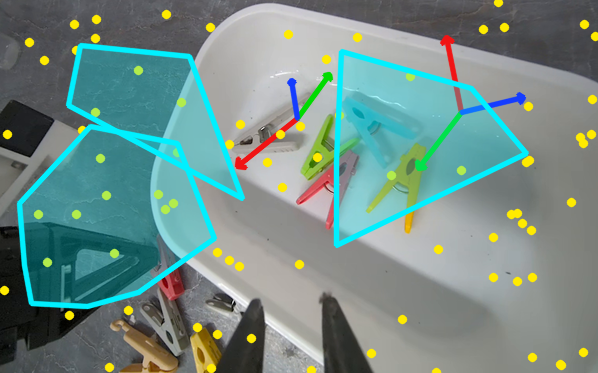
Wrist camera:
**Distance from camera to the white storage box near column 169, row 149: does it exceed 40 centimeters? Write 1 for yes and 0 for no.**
0

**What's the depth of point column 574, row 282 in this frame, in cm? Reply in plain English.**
I'd estimate 13.8 centimeters.

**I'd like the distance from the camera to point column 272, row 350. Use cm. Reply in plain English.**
I'd say 21.7 centimeters.

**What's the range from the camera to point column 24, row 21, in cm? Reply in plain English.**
Maybe 36.1 centimeters.

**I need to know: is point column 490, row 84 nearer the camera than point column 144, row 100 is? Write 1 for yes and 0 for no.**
1

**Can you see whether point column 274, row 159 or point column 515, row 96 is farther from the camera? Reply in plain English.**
point column 274, row 159

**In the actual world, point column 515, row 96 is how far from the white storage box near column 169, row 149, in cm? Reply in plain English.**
My estimate is 20.3 centimeters.

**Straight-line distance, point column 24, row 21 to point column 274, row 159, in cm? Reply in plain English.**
Around 46.4 centimeters, point to point.

